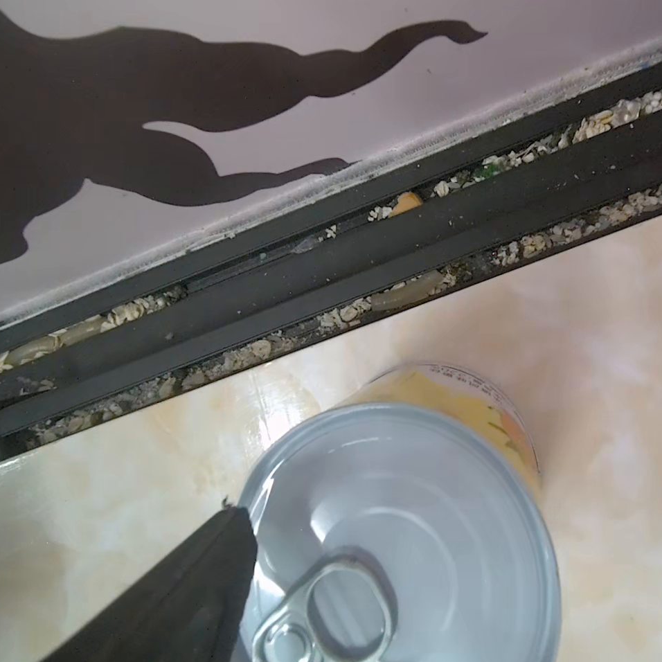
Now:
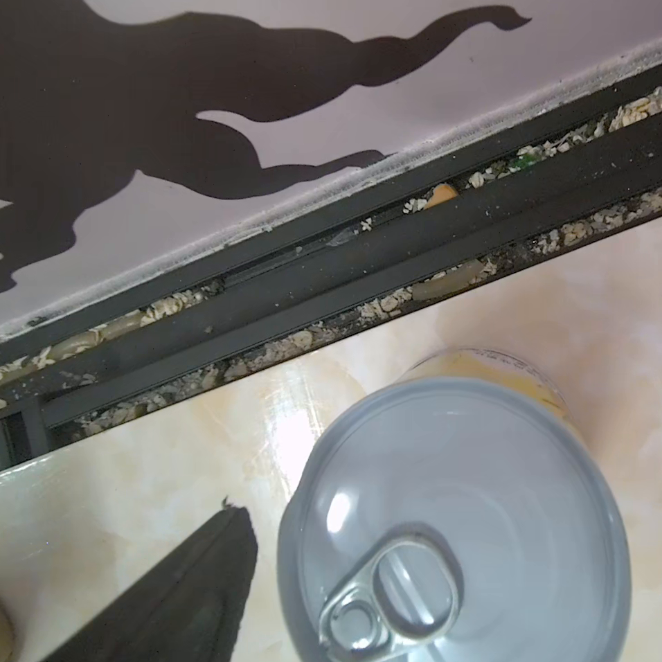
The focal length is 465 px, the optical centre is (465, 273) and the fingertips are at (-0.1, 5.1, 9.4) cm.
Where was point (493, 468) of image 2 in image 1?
[426, 493]
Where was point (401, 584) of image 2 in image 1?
[336, 608]
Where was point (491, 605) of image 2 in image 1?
[425, 630]
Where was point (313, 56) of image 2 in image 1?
[260, 69]
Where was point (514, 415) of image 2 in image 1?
[449, 441]
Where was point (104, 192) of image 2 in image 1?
[52, 201]
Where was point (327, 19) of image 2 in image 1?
[273, 33]
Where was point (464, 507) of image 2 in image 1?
[399, 532]
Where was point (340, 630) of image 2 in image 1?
[273, 653]
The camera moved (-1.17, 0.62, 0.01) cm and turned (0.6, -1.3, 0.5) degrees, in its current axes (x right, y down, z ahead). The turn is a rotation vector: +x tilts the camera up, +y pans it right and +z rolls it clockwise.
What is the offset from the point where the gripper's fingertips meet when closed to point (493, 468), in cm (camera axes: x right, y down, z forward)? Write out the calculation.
Match in image 1: (426, 493)
Lens distortion: small
Corrected for the turn = (426, 493) rotated by (-0.6, 1.3, -0.5) degrees = (438, 499)
Shift in x = 438 − 493 = -55 px
Pixels from centre = 438 − 465 = -27 px
Depth = (focal length × move right − pixels from centre × move ahead) / shift = (465 × (-1.17) − (-27) × 0.01) / (-55) = (-544.05 − (-0.27)) / (-55) = -543.78 / (-55) = 9.9 cm
Right of the camera ≈ 0.6 cm
Down from the camera ≈ 3.9 cm
Offset = (right, down, depth) − fingertips = (0.6, 3.9, 9.9) − (-0.1, 5.1, 9.4) = (0.7, -1.2, 0.5) cm
Between the fingers? maybe
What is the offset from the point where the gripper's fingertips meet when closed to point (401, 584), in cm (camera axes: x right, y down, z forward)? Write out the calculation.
Match in image 1: (336, 608)
Lens distortion: small
Corrected for the turn = (336, 608) rotated by (-0.6, 1.3, -0.5) degrees = (349, 614)
Shift in x = 349 − 401 = -52 px
Pixels from centre = 349 − 465 = -116 px
Depth = (focal length × move right − pixels from centre × move ahead) / shift = (465 × (-1.17) − (-116) × 0.01) / (-52) = (-544.05 − (-1.16)) / (-52) = -542.89 / (-52) = 10.4 cm
Right of the camera ≈ -1.4 cm
Down from the camera ≈ 6.5 cm
Offset = (right, down, depth) − fingertips = (-1.4, 6.5, 10.4) − (-0.1, 5.1, 9.4) = (-1.3, 1.4, 1.0) cm
Between the fingers? maybe
